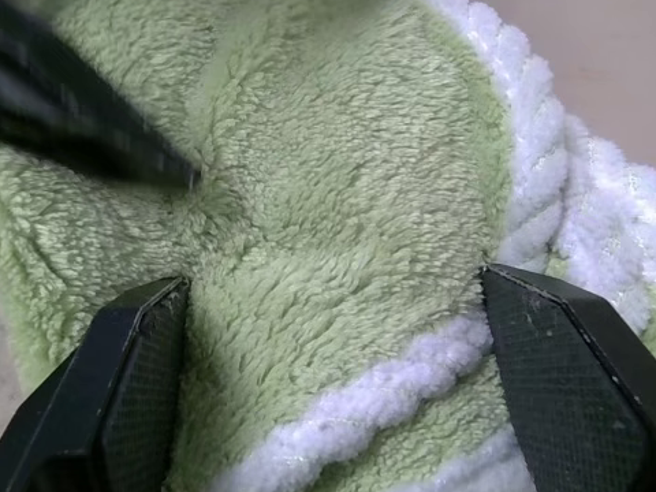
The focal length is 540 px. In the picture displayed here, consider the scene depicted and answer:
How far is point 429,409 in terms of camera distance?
0.293ft

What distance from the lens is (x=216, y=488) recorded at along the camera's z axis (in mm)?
77

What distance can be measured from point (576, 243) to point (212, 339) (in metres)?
0.071

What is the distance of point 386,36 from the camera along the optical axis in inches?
4.54

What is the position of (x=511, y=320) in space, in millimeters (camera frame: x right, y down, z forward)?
(29, 12, 89)

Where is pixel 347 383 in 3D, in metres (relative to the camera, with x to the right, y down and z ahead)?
(0.003, 0.022, 0.085)

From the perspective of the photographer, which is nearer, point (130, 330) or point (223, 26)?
point (130, 330)

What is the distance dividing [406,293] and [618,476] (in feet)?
0.131

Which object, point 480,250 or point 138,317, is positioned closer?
point 138,317

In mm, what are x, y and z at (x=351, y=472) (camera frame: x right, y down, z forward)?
(4, 35, 83)

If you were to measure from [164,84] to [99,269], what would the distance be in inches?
1.58

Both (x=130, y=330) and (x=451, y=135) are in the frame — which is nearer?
(x=130, y=330)

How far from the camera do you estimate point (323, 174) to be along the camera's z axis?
0.101 metres

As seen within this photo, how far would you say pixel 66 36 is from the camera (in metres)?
0.101

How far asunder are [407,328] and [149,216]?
4.9 centimetres

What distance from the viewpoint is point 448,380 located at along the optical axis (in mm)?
89

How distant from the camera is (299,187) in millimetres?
100

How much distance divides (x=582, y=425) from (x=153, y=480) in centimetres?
5.7

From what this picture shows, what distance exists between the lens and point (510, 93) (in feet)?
0.376

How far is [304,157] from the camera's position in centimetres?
10.2

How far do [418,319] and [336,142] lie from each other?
1.43 inches
